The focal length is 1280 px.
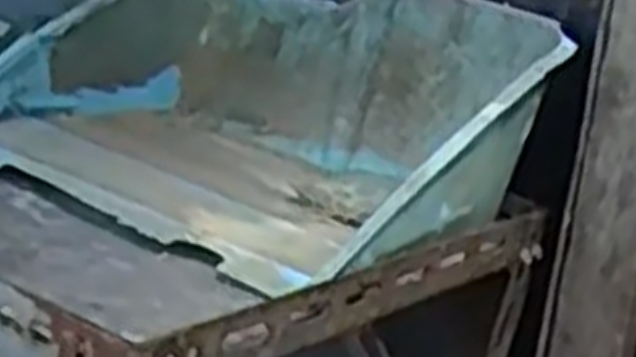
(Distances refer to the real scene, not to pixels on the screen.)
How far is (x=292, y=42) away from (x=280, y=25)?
0.051 ft

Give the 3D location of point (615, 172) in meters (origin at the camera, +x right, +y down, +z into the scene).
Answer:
(0.176, -0.004, 0.760)

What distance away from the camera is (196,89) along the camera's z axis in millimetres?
943

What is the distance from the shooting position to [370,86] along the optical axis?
86.9cm

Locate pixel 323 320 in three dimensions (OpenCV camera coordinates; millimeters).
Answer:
(3, 67, 596)

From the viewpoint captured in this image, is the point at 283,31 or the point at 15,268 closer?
the point at 15,268

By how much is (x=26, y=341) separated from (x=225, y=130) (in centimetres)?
43.6

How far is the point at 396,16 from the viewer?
856 millimetres

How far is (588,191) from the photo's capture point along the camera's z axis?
0.768 m

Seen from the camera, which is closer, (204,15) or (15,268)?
(15,268)

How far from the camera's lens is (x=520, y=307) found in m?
0.813

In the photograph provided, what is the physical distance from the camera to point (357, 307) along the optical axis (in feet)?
2.054

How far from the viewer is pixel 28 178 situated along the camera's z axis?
726 millimetres

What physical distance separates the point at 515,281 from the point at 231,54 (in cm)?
27.7

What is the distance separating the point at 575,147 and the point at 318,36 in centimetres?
20.9

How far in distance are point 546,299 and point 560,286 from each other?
16 millimetres

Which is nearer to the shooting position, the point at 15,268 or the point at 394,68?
the point at 15,268

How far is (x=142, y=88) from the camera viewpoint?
0.910 metres

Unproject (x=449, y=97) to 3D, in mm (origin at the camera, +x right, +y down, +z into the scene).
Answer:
(86, -52, 838)

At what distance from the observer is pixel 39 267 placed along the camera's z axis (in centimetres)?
60.9

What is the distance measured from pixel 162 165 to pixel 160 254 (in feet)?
0.643
